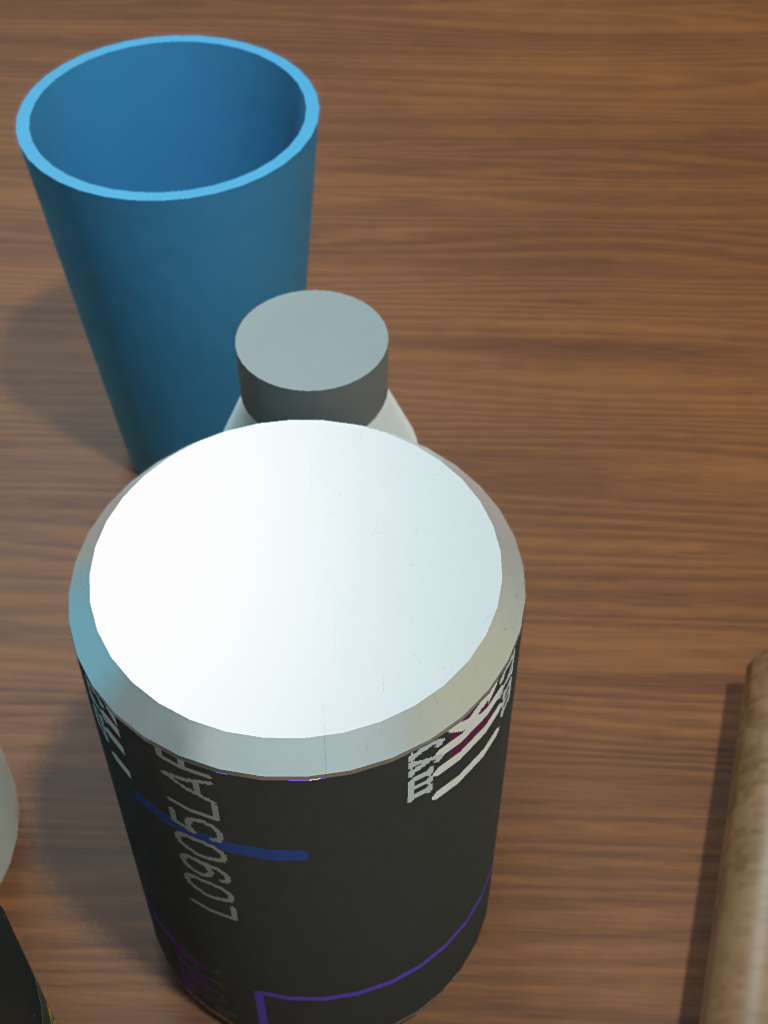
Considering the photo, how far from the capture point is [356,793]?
0.667 feet

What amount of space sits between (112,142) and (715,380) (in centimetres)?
18.8

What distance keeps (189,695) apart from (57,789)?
129 mm

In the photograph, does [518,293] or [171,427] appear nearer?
[171,427]

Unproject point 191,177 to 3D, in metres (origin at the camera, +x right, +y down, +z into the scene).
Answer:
(-0.051, -0.089, 0.363)

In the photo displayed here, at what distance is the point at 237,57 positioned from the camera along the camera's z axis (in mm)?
337

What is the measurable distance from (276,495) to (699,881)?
141mm

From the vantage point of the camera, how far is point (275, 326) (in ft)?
0.885

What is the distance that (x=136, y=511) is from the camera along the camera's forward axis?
0.227 meters

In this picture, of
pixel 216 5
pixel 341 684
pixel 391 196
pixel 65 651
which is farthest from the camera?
pixel 216 5

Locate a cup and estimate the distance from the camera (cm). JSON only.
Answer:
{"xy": [175, 247], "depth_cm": 30.4}

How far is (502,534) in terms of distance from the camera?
0.225 m

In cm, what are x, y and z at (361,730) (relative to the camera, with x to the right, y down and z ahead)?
(-0.3, 3.2, 19.8)

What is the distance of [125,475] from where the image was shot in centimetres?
38.4

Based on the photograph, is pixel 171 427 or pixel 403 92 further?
pixel 403 92

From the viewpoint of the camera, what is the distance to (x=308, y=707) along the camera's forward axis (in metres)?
0.201

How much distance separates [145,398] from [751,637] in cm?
16.6

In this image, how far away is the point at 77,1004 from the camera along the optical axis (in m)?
0.283
